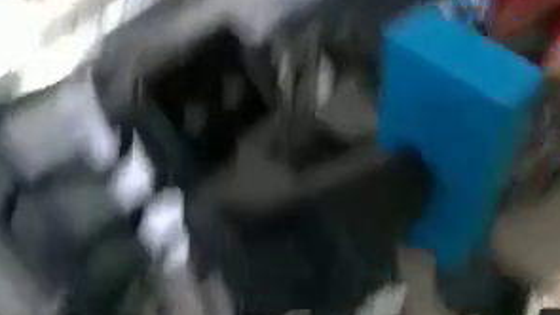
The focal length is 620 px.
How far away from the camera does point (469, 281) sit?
0.600 m

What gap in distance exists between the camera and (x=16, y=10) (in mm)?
4152

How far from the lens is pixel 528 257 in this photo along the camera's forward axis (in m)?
2.770

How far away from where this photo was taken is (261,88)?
0.242 meters

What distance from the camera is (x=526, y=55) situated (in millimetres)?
3306

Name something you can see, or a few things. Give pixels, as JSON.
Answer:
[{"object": "bar", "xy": [452, 99]}]

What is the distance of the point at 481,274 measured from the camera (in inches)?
23.58

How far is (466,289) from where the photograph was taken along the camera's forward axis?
0.601 metres
